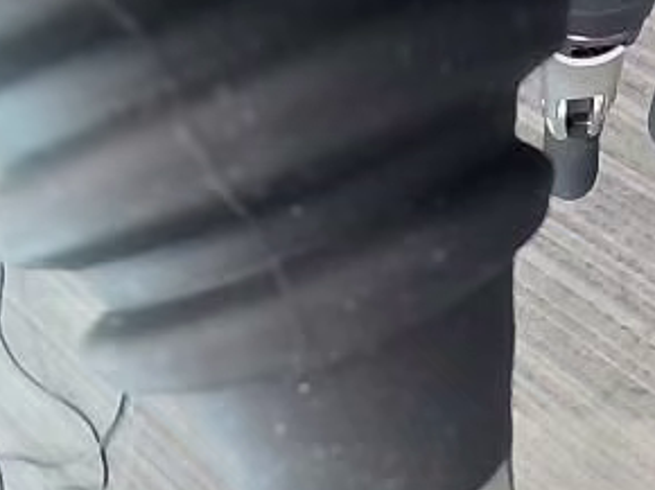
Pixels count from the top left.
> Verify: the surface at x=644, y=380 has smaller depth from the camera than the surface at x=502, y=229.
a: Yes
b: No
b
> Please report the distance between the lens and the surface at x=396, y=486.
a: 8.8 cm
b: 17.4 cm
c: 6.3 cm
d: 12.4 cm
c
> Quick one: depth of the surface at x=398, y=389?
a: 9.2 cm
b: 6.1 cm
b
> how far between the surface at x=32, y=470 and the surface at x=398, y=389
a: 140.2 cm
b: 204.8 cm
a
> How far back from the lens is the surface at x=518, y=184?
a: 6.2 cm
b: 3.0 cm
a
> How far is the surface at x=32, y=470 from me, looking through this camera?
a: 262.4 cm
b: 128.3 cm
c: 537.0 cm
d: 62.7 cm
b
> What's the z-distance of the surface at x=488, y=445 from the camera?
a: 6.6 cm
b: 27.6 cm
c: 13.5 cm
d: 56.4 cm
a
